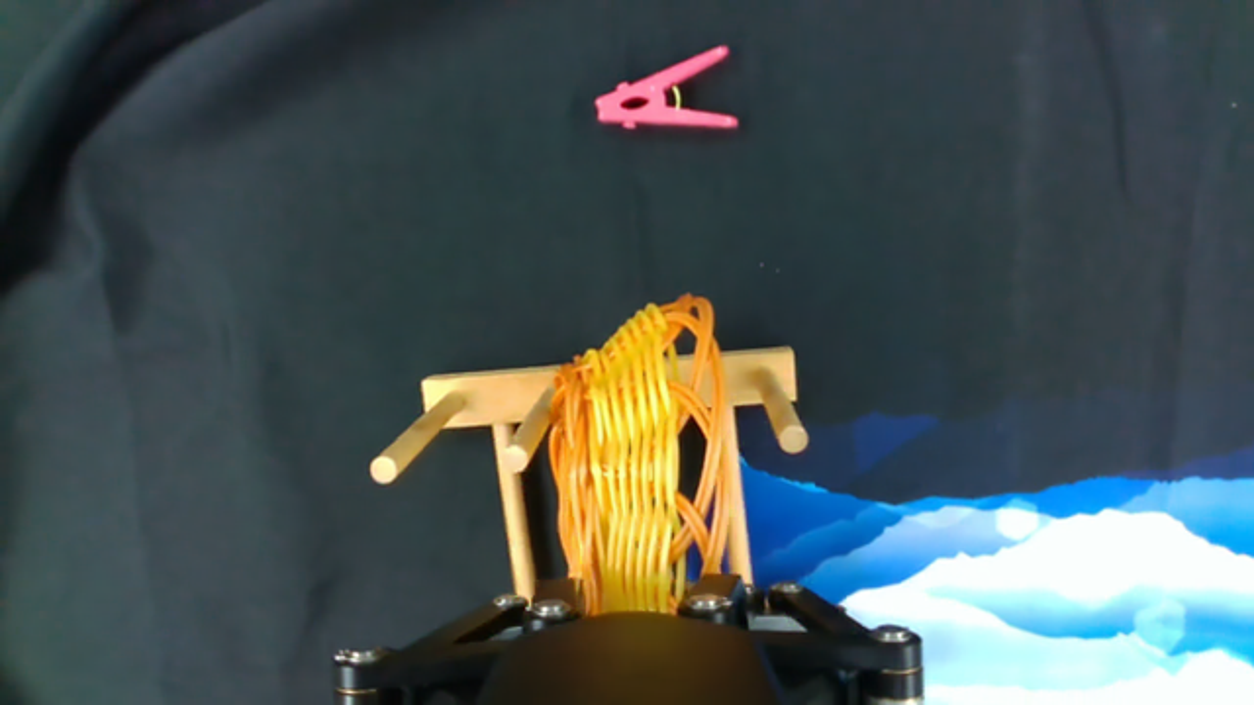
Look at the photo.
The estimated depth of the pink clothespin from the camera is 35.6 centimetres.
